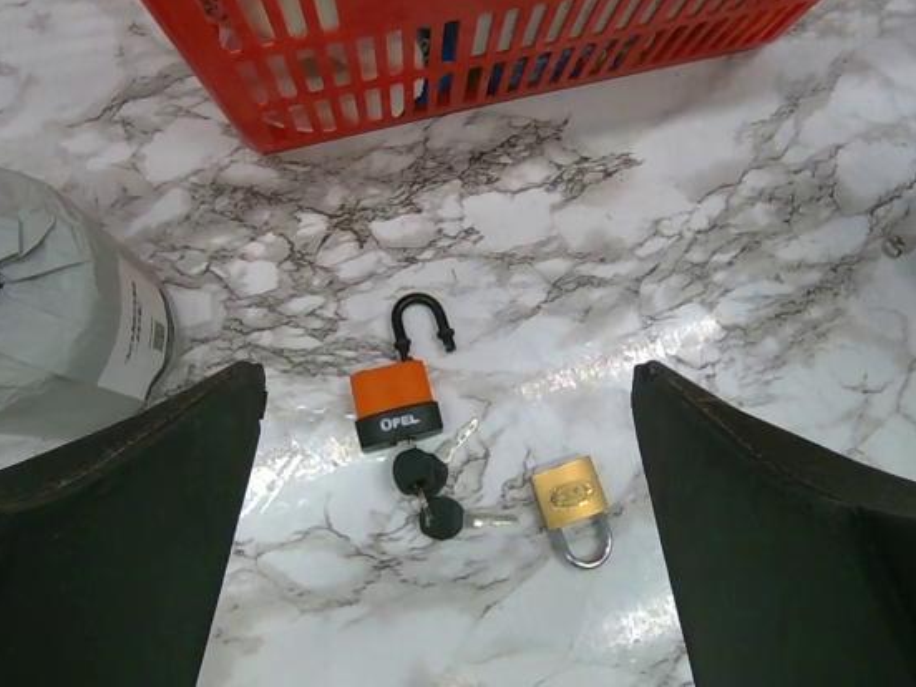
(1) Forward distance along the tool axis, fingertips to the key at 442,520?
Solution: Depth-wise, along the approach, the key at 442,520 lies in front of the fingers by 51mm.
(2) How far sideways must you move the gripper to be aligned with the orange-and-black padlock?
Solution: The left-right offset of the orange-and-black padlock with respect to the end effector is 35mm to the left.
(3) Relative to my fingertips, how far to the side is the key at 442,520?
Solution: Laterally, the key at 442,520 lies away from the gripper tips by 11mm to the left.
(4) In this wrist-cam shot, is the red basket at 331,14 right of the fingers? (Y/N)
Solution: N
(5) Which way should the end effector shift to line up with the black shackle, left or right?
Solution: For alignment with the black shackle, the direction of travel is left.
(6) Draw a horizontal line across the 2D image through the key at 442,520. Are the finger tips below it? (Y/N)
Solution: N.
